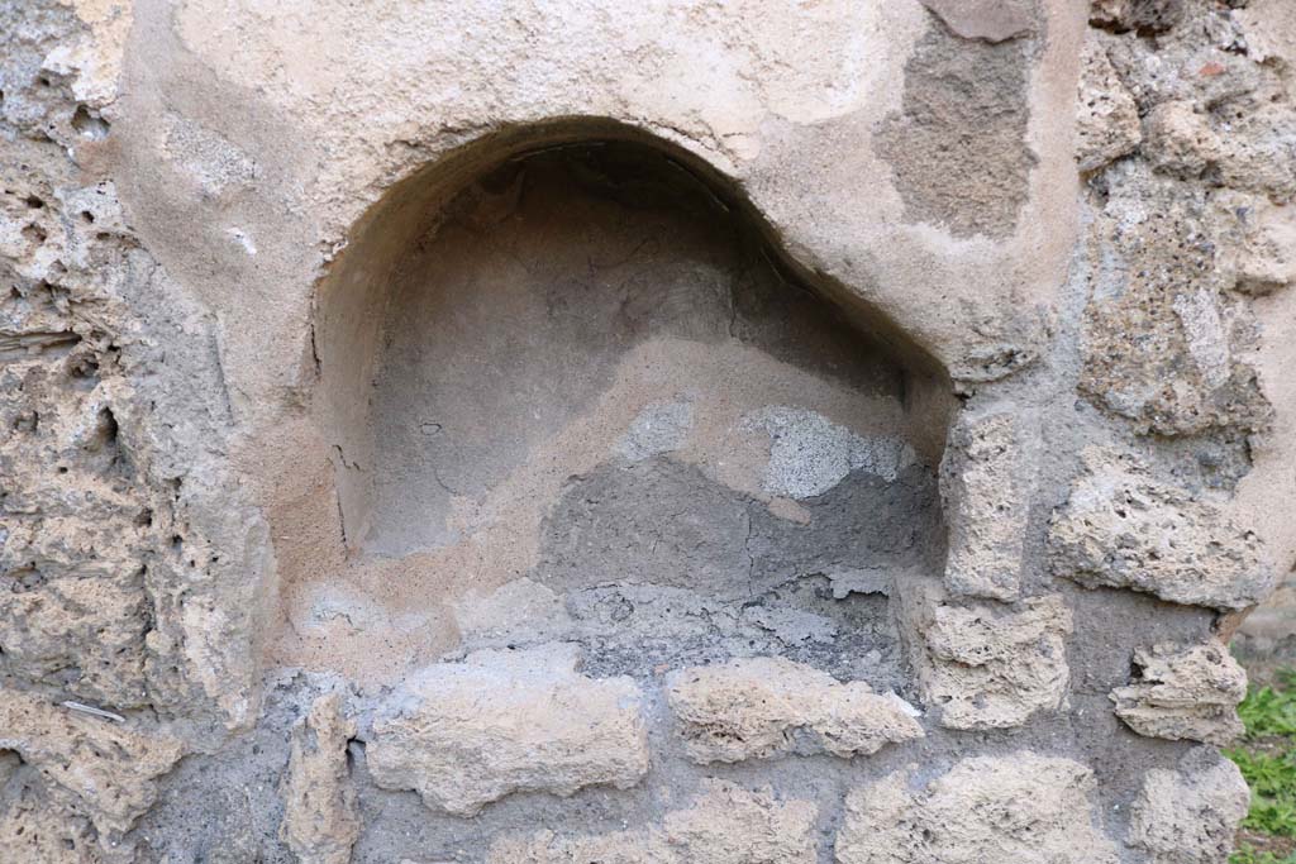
Find the real distance, not the image one, between the arched niche located at (615, 383) and the broken stone fragment located at (506, 730). Give it in cm. Tell me briefly.
=> My estimate is 28.1 cm.
Depth of the arched niche located at (615, 383) minus depth of the spot at (996, 421) (cm)? Tell me briefly.
=> Roughly 14.1 cm farther from the camera.
Quick one: depth of the broken stone fragment located at (506, 730) (cm)? Tell me briefly.
=> The camera is 94.1 cm from the broken stone fragment located at (506, 730).
